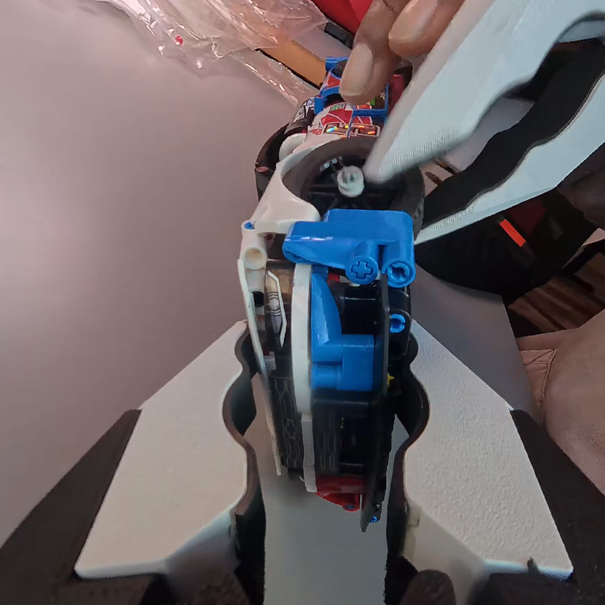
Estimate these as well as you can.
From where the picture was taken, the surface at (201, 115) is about 40.9 cm away.
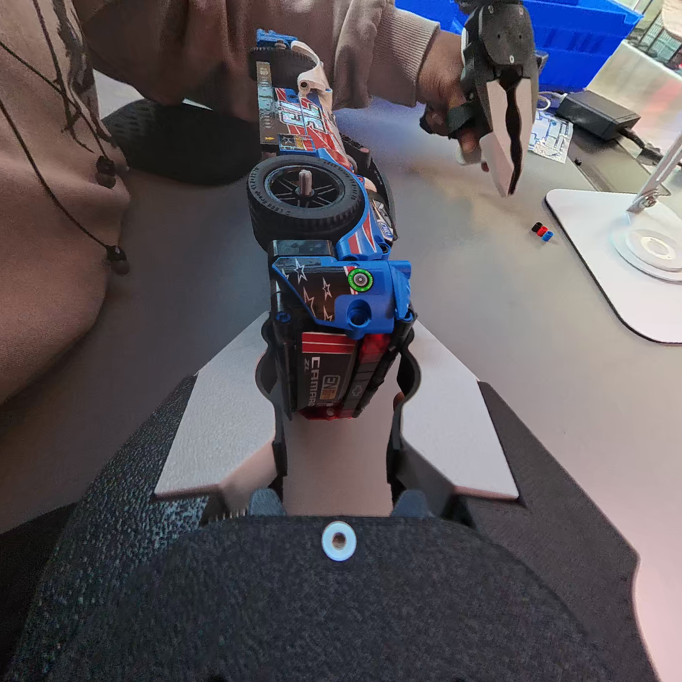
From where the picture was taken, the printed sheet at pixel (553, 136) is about 44.5 cm away.
